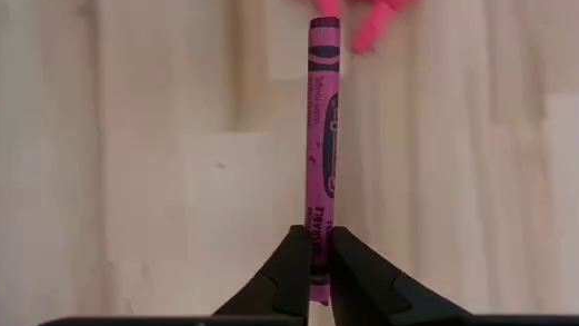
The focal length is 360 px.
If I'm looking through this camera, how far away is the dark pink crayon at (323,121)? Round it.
roughly 10 cm
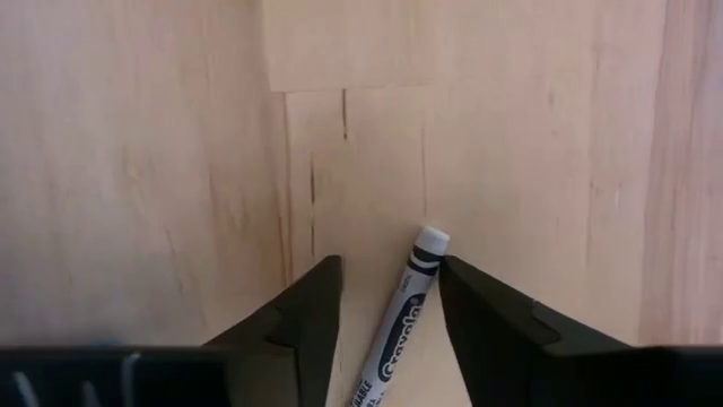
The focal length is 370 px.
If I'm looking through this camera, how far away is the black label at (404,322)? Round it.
roughly 10 cm
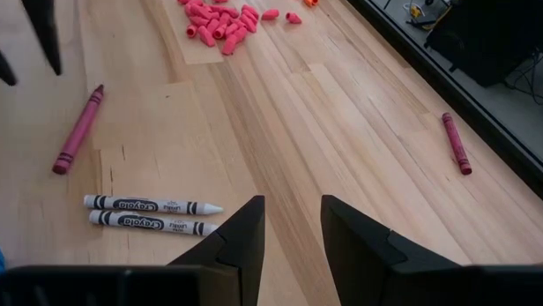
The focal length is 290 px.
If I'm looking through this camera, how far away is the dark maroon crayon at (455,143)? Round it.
roughly 31 cm
